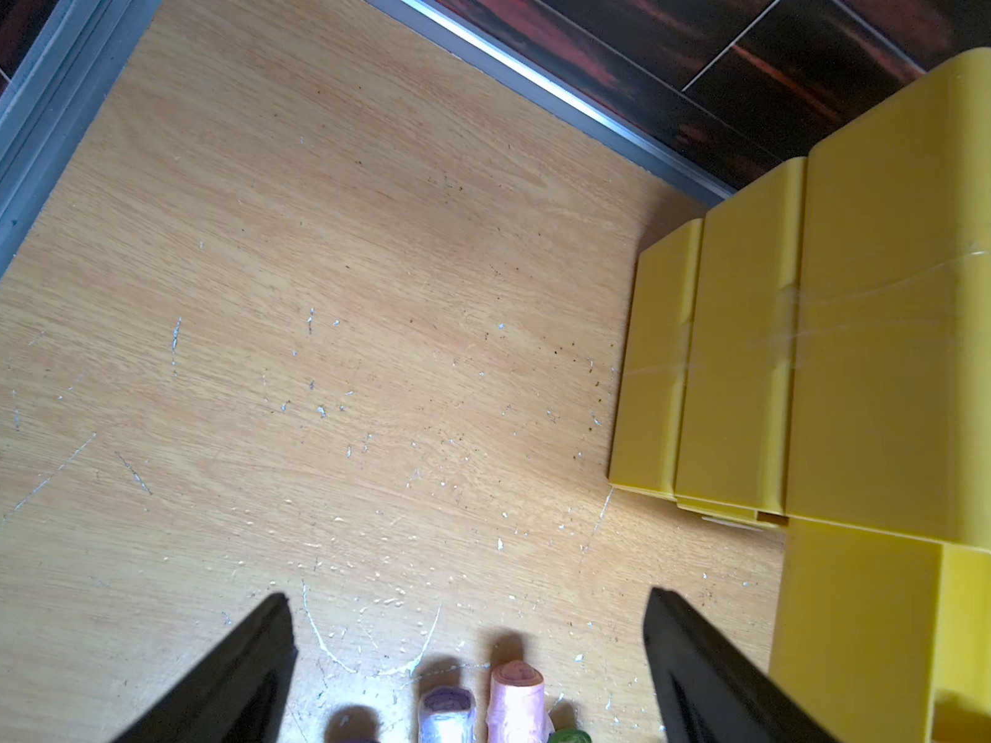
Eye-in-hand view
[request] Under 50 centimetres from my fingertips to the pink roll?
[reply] yes
